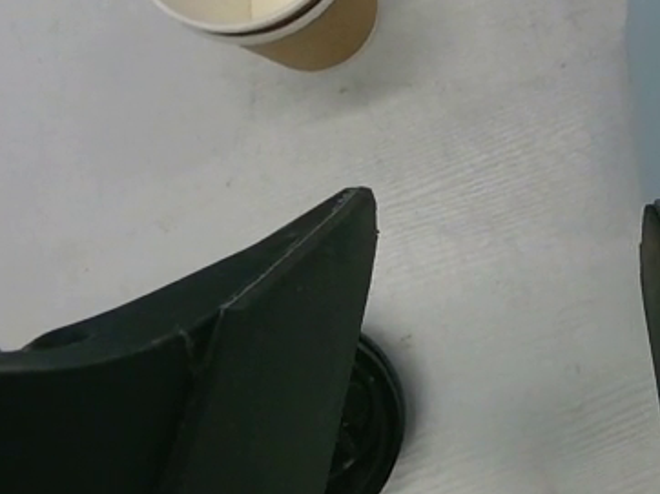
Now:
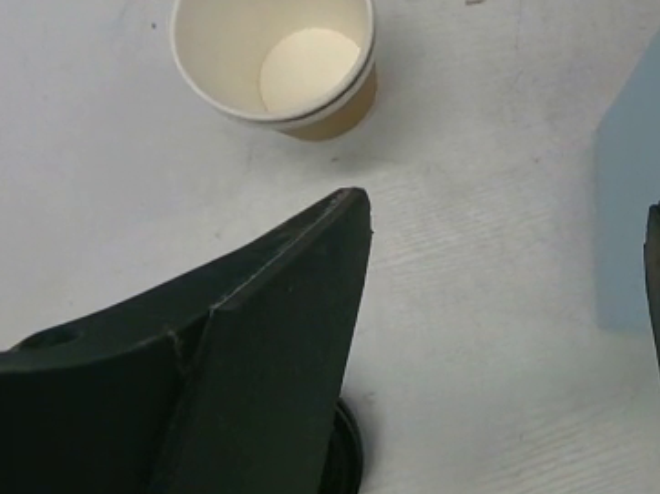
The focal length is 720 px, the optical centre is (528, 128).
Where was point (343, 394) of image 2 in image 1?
[378, 339]
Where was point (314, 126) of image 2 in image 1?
[305, 38]
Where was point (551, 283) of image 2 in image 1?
[593, 197]
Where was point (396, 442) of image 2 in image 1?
[441, 385]
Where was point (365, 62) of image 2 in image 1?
out of view
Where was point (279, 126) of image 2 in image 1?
[260, 40]
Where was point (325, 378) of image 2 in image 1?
on the gripper
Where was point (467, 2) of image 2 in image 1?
out of view
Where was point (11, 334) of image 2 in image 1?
[31, 308]
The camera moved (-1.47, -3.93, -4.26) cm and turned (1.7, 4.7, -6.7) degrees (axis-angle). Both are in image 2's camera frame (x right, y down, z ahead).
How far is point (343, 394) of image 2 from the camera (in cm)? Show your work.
Same point in image 1: (378, 339)
Lens distortion: small
With the camera's turn undone = (378, 339) rotated by (-1.7, -4.7, 6.7) degrees = (288, 344)
Shift in x = 288 - 343 = -55 px
Pixels from centre = 288 - 528 = -240 px
Depth = (focal length * move right - pixels from centre * move ahead) / shift = (720 * (-1.47) - (-240) * (-4.26)) / (-55) = (-1058.4 - 1022.4) / (-55) = -2080.8 / (-55) = 37.8 cm
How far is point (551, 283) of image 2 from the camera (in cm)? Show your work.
Same point in image 1: (593, 197)
Lens distortion: small
With the camera's turn undone = (593, 197) rotated by (-1.7, -4.7, 6.7) degrees = (524, 222)
Shift in y = 222 - 283 = -61 px
Pixels from centre = 222 - 128 = 94 px
Depth = (focal length * move down - pixels from centre * move ahead) / shift = (720 * (-3.93) - 94 * (-4.26)) / (-61) = (-2829.6 - (-400.44)) / (-61) = -2429.16 / (-61) = 39.8 cm
